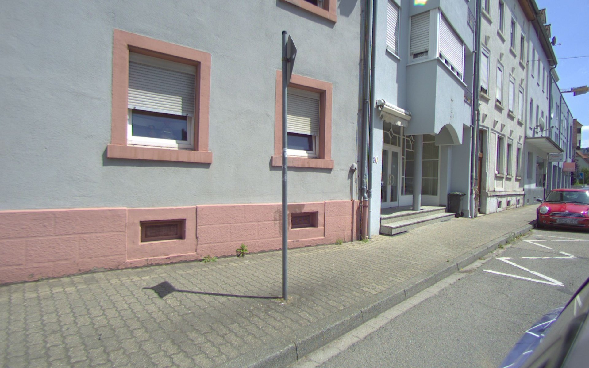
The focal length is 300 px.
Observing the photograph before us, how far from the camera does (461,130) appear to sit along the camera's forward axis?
9.97 meters

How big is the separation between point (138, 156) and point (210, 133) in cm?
116

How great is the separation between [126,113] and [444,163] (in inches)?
447

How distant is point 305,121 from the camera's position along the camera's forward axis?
6.24m

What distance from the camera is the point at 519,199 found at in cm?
1769

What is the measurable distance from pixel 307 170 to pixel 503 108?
13.7m

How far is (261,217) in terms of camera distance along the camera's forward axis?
544 cm

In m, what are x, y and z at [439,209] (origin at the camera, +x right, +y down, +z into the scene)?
(5.27, 0.98, 10.76)

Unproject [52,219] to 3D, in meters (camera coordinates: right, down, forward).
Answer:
(-2.99, 0.48, 3.82)

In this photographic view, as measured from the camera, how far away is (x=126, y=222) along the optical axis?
169 inches

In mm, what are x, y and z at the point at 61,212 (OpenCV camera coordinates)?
(-2909, 394, 3874)

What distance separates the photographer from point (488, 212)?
13.3 metres

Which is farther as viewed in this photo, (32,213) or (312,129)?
(312,129)

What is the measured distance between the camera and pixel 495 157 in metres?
14.2

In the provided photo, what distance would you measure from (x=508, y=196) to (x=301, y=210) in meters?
15.1

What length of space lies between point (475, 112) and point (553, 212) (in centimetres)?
427

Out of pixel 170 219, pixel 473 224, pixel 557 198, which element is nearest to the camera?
pixel 170 219

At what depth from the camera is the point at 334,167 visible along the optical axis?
6.43m

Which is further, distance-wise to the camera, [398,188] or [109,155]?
[398,188]

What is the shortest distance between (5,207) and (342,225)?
534 centimetres

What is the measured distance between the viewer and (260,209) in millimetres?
5216

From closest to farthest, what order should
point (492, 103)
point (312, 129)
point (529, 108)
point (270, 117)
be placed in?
point (270, 117) < point (312, 129) < point (492, 103) < point (529, 108)

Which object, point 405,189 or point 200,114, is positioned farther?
point 405,189
